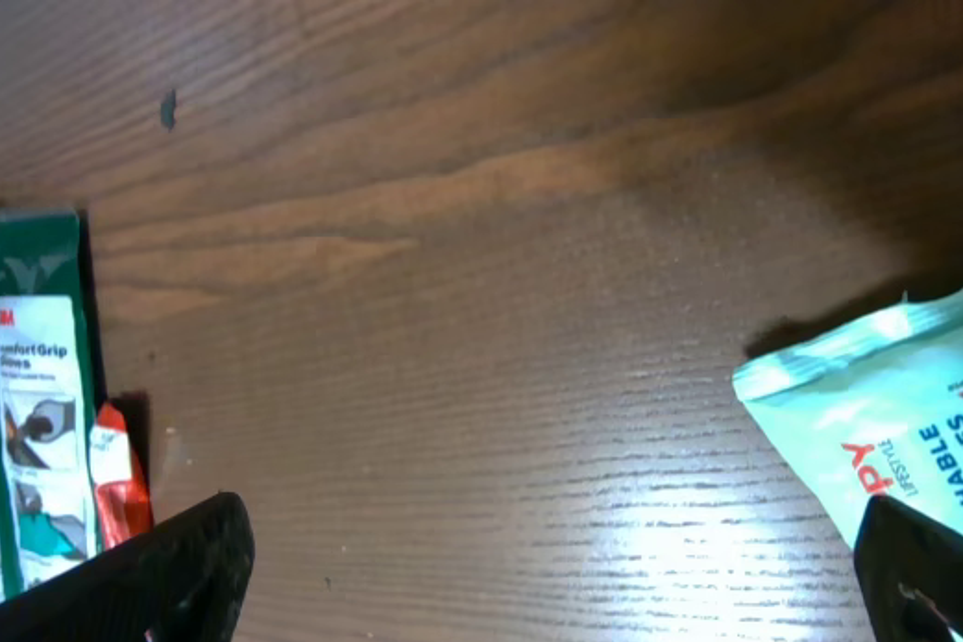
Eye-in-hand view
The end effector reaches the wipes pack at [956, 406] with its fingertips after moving 4 inches to the right, 0 inches up and 2 inches forward.
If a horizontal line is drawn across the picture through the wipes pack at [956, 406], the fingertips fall below it.
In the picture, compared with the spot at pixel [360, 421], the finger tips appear lower.
